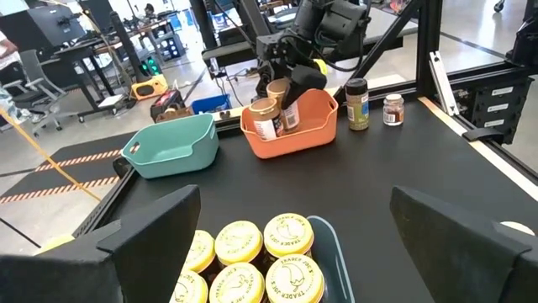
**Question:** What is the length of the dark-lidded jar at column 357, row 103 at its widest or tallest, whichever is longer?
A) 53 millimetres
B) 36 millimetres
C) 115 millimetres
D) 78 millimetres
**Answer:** C) 115 millimetres

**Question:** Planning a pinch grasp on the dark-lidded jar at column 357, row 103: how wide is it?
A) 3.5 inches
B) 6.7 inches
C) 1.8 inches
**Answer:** C) 1.8 inches

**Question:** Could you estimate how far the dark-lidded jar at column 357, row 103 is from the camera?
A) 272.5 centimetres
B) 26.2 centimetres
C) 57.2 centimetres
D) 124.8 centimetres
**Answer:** C) 57.2 centimetres

